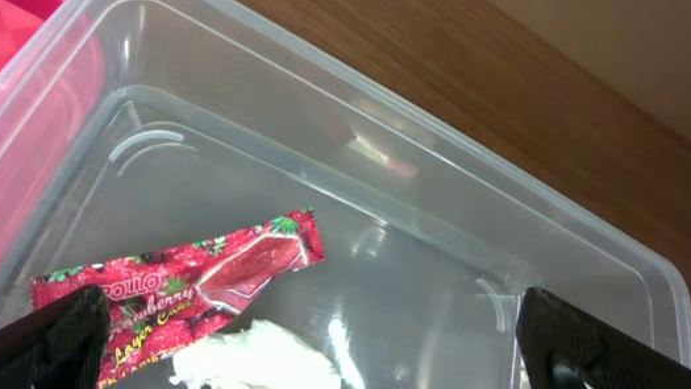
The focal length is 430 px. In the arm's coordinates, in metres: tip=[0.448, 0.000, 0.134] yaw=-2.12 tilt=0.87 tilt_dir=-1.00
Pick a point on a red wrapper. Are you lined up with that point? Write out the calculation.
Red wrapper: at (178, 289)
Going straight down, the gripper lands at: (199, 300)
Gap right in the picture ≈ -0.010 m
Gap up in the picture ≈ 0.005 m
Picture right, in the arm's axes = (cos(yaw), sin(yaw)) = (cos(-2.12), sin(-2.12)) = (-0.522, -0.853)
Picture up, in the arm's axes = (-sin(yaw), cos(yaw)) = (0.853, -0.522)
Move = gap right × picture right + gap up × picture up = -0.010 × (-0.522, -0.853) + 0.005 × (0.853, -0.522) = (0.009, 0.006) m
Target = tip + move = (0.448, 0.000) + (0.009, 0.006) = (0.457, 0.006) m
Distance to move = √(0.009² + 0.006²) = 0.011 m
Lined up (within 0.02 m)? 0.011 < 0.02, so yes
